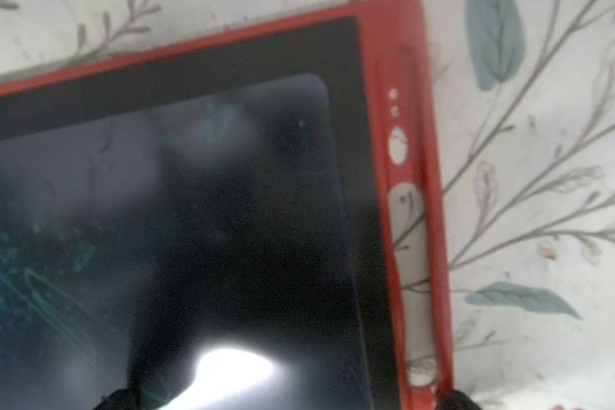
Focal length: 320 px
The axial distance from the jaws to the red tablet at pixel (196, 226) is 13 millimetres.
With respect to the fingers, the red tablet at pixel (196, 226) is located on the left.
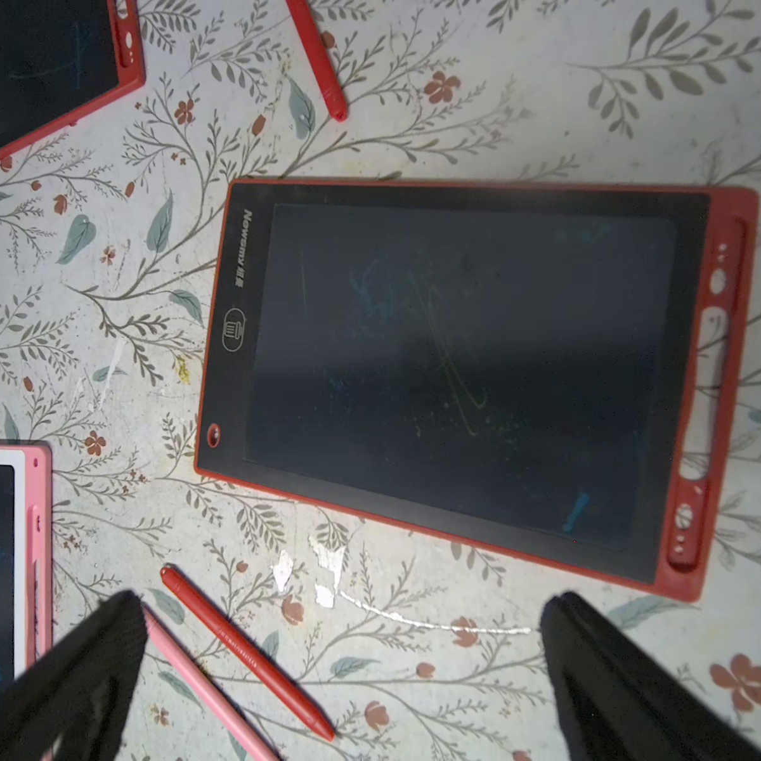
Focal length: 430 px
The axial distance from the jaws to the red stylus at pixel (243, 652) is 69 millimetres.
With respect to the fingers, the pink stylus at pixel (207, 684) is located on the left.
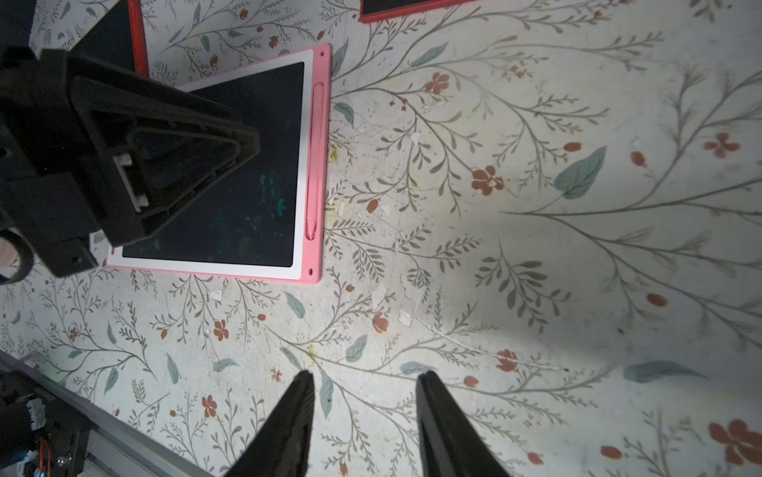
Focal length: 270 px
The axial distance from the jaws to the pink writing tablet at pixel (271, 124) is 191 millimetres.
With respect to the fingers, the pink writing tablet at pixel (271, 124) is located on the left.
